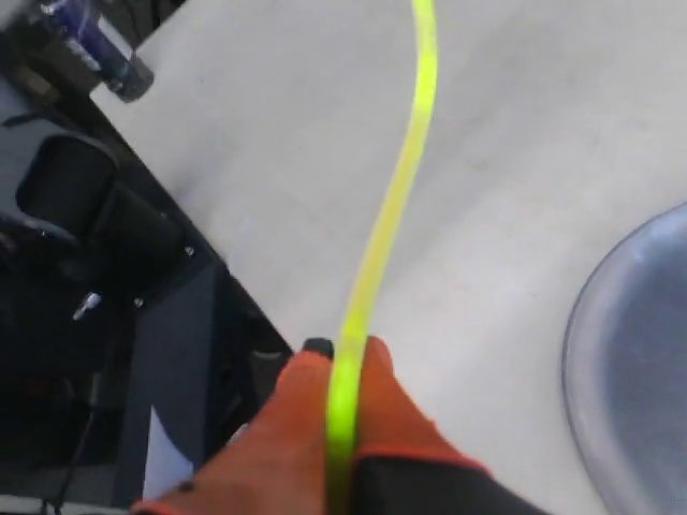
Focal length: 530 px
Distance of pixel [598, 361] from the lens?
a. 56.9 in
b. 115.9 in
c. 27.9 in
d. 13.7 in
d.
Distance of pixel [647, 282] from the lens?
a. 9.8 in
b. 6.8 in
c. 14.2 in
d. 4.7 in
c.
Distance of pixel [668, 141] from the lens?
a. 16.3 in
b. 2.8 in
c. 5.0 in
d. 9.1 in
a.
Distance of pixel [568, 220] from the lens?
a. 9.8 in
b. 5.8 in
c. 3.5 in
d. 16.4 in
d.
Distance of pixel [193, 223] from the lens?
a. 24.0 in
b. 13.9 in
a.
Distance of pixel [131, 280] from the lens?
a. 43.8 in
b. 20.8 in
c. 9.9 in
b.
